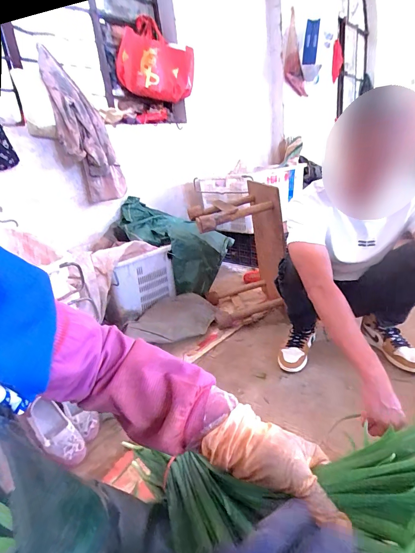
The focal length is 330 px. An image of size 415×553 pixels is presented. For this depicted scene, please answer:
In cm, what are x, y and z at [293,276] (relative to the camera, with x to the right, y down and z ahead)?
(25.3, 0.1, 95.7)

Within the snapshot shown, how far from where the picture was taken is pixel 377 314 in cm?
113.3

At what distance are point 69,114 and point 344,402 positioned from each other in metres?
1.479

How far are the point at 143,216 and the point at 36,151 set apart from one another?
1.854ft

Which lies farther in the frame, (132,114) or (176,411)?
(132,114)

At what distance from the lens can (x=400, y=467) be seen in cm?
25.8

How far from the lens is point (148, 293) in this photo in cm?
149.4

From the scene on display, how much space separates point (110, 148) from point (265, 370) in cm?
114.9

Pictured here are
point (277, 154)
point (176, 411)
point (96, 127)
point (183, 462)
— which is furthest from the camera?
point (277, 154)

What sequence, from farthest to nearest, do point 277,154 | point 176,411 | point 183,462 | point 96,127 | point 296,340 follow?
1. point 277,154
2. point 96,127
3. point 296,340
4. point 183,462
5. point 176,411

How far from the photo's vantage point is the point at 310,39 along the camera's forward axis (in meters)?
1.856

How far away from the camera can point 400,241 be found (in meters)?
0.948

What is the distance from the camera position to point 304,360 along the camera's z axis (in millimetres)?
1147

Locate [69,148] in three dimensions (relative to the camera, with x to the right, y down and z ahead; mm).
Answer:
(-572, -531, 1347)

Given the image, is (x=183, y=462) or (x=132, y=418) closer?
(x=132, y=418)

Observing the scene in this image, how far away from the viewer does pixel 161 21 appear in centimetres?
164.6

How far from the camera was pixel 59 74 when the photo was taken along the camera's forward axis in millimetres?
1338

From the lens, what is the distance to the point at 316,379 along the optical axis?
109.0 cm

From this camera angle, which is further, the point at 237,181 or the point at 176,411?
the point at 237,181

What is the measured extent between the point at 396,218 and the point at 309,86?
1.715m

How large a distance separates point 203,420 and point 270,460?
0.236 ft

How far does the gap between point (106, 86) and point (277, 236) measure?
1112 mm

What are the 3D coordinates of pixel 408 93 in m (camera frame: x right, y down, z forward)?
(0.944, -0.861, 1.528)
